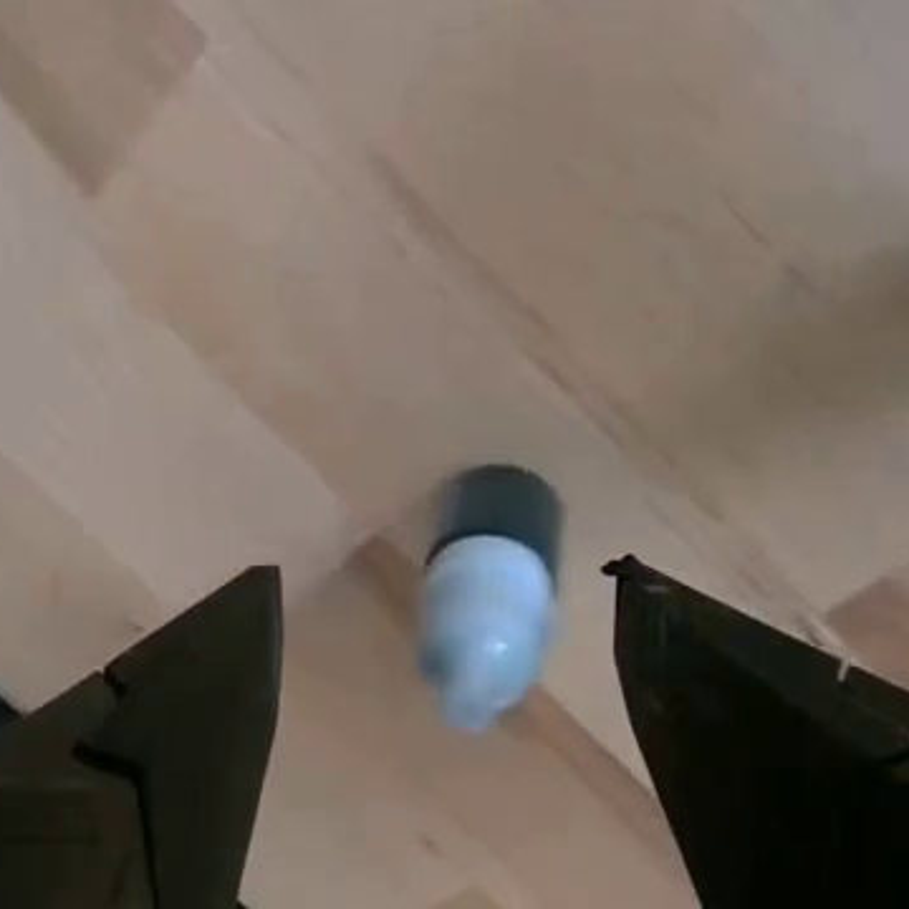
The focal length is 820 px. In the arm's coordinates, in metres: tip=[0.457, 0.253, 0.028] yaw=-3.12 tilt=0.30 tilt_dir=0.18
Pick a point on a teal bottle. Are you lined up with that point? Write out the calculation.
Teal bottle: at (486, 594)
Spot straight below the gripper: (459, 595)
Offset right in the picture: about 0.004 m
Offset up in the picture: about 0.005 m
Picture right, in the arm's axes = (cos(yaw), sin(yaw)) = (cos(-3.12), sin(-3.12)) = (-1.000, -0.022)
Picture up, in the arm's axes = (-sin(yaw), cos(yaw)) = (0.022, -1.000)
Move = offset right * picture right + offset up * picture up = 0.004 * (-1.000, -0.022) + 0.005 * (0.022, -1.000) = (-0.004, -0.005) m
Goal = tip + move = (0.457, 0.253) + (-0.004, -0.005) = (0.453, 0.248) m
Distance to move = sqrt((-0.004)^2 + (-0.005)^2) = 0.006 m
Lined up (within 0.02 m)? 0.006 < 0.02, so yes
